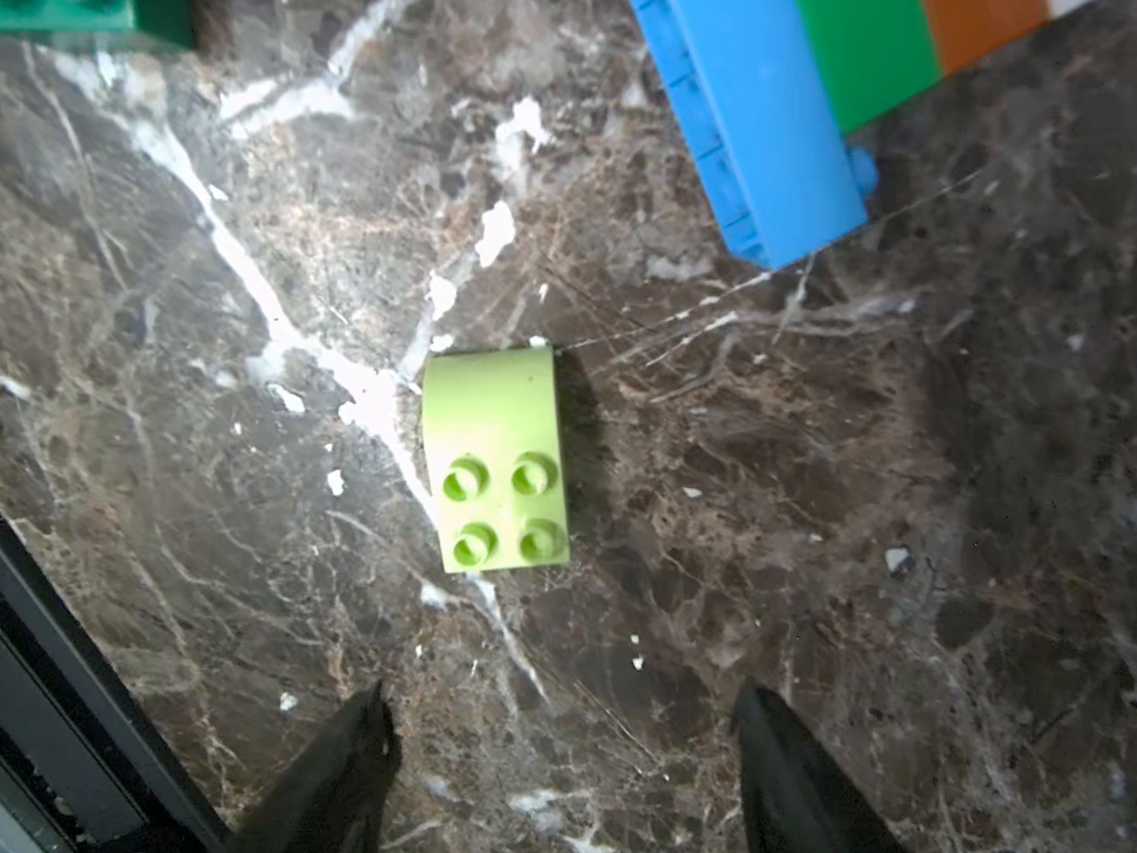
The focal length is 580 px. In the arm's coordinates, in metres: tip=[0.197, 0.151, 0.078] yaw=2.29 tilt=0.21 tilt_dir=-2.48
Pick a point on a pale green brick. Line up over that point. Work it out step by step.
Pale green brick: at (497, 467)
Where the gripper would land: (558, 550)
Offset right in the image ≈ -0.015 m
Offset up in the image ≈ 0.020 m
Image right, in the arm's axes = (cos(yaw), sin(yaw)) = (cos(2.29), sin(2.29)) = (-0.659, 0.752)
Image up, in the arm's axes = (-sin(yaw), cos(yaw)) = (-0.752, -0.659)
Move = offset right * image right + offset up * image up = -0.015 * (-0.659, 0.752) + 0.020 * (-0.752, -0.659) = (-0.005, -0.024) m
Target = tip + move = (0.197, 0.151) + (-0.005, -0.024) = (0.192, 0.127) m
Distance to move = sqrt((-0.005)^2 + (-0.024)^2) = 0.025 m
Already lined up (within 0.02 m)? 0.025 >= 0.02, so no
